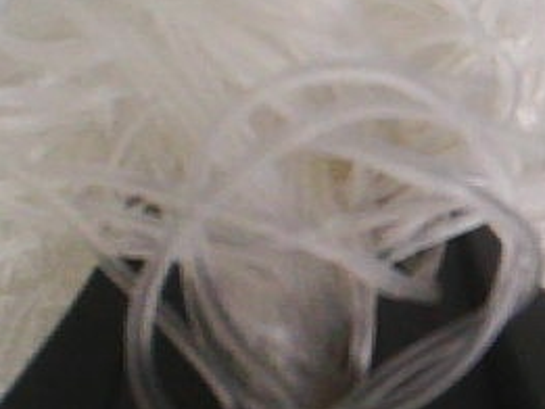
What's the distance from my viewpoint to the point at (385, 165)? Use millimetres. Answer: approx. 119 millimeters
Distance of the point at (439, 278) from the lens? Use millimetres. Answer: approx. 100 millimeters
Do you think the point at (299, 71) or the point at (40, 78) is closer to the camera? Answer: the point at (299, 71)
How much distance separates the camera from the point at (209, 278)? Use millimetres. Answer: approx. 101 millimeters
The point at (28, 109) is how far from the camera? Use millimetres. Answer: approx. 184 millimeters
